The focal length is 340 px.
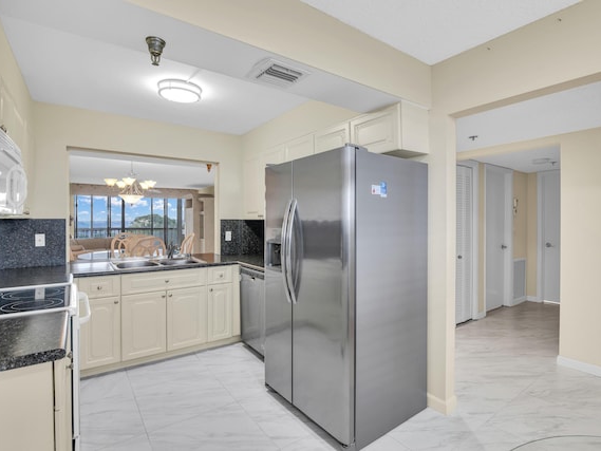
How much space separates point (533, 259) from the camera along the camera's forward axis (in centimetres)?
572

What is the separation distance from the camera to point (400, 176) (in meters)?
2.18

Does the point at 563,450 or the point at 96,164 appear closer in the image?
the point at 563,450

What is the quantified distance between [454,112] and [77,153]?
14.6ft

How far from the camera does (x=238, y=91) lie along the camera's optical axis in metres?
2.90

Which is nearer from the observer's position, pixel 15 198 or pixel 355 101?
pixel 15 198

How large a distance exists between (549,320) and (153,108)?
5.63 m

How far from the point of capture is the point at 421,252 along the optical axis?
234 cm

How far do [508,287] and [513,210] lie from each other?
1267 mm

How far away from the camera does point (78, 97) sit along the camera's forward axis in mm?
3017

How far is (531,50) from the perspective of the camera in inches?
73.2

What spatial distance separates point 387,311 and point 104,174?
26.3ft

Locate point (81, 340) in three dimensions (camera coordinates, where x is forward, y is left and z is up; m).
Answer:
(2.85, 1.82, -0.96)

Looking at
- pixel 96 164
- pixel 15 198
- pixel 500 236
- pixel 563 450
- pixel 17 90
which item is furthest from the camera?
pixel 96 164

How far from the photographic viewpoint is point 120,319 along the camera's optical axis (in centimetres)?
303

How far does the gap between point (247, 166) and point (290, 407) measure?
108 inches

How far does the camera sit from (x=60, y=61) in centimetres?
238

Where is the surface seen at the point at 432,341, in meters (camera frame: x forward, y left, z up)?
(2.39, -0.95, -0.83)

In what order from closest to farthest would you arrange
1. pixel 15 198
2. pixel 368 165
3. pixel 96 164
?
pixel 15 198 < pixel 368 165 < pixel 96 164

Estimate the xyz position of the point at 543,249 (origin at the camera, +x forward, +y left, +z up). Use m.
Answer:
(5.63, -4.15, -0.41)

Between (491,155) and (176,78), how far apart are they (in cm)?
367

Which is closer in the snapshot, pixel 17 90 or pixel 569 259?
pixel 17 90

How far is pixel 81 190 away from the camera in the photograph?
924cm
